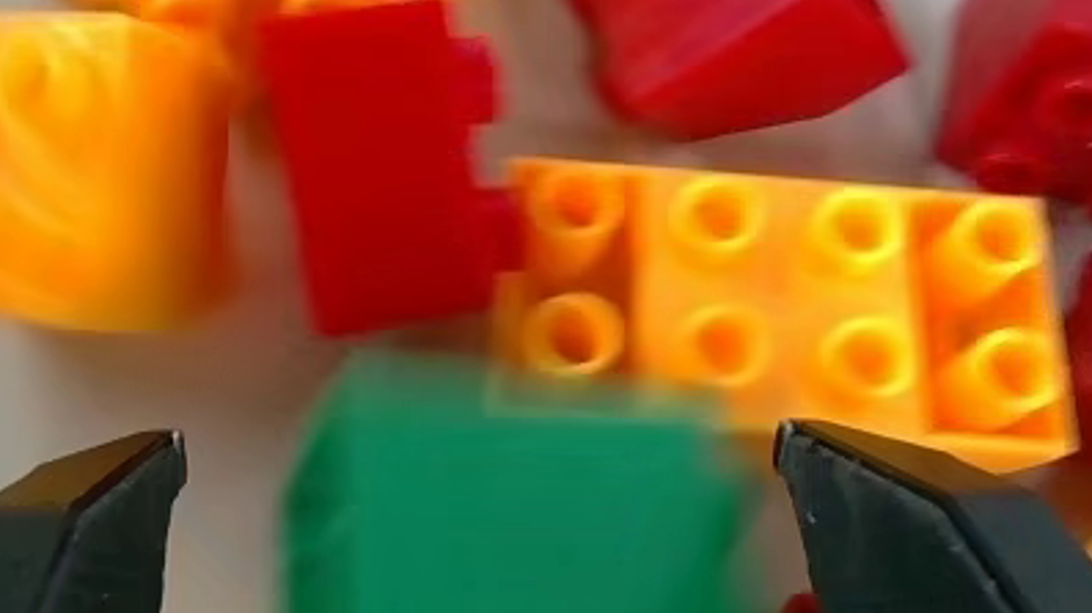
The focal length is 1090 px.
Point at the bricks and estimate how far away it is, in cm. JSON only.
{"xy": [768, 309], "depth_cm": 11.1}
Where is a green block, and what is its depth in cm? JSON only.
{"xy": [521, 581], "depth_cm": 8.9}
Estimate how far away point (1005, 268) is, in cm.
11.3
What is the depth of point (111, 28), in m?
0.100
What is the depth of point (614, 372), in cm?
11.1
